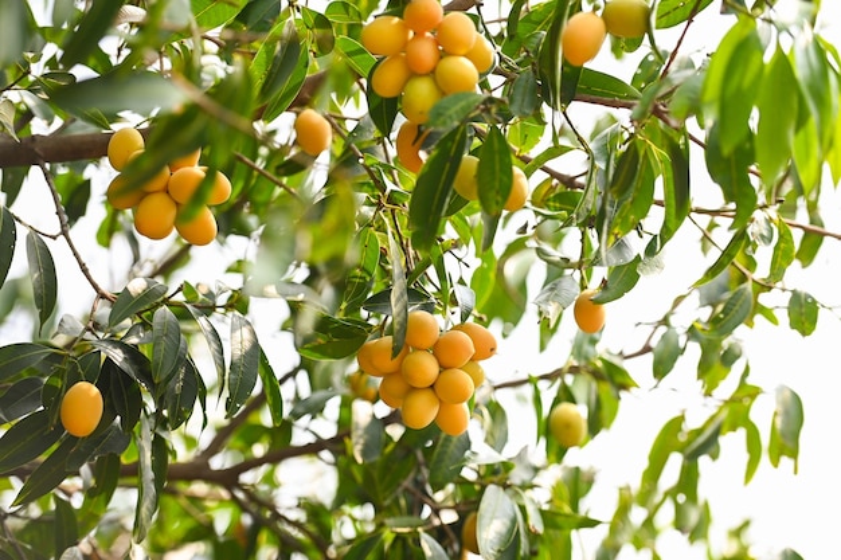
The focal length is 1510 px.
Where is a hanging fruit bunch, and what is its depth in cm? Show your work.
Pixel: (165, 192)
Opposite edges: (108, 156), (216, 226)
Size in the image = √((216 - 108)² + (226 - 156)²) = 129 px
True size ≈ 10.8 cm
Depth = focal length × true size / size in the image = 1510 × 10.8 / 129 = 126.4 cm
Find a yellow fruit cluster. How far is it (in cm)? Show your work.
Pixel: (430, 371)
Opposite edges: (362, 371), (495, 352)
Size in the image = √((495 - 362)² + (371 - 352)²) = 134 px
True size ≈ 12.2 cm
Depth = focal length × true size / size in the image = 1510 × 12.2 / 134 = 137.5 cm
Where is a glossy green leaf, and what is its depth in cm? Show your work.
Pixel: (777, 117)
Opposite edges: (770, 185), (781, 49)
Size in the image = √((781 - 770)² + (185 - 49)²) = 136 px
True size ≈ 9.6 cm
Depth = focal length × true size / size in the image = 1510 × 9.6 / 136 = 106.6 cm
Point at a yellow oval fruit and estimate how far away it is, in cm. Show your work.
Pixel: (81, 408)
Opposite edges: (77, 437), (86, 382)
Size in the image = √((86 - 77)² + (437 - 382)²) = 56 px
True size ≈ 4.9 cm
Depth = focal length × true size / size in the image = 1510 × 4.9 / 56 = 132.1 cm
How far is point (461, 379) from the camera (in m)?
1.360
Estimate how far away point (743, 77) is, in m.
1.067
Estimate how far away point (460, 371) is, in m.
1.370
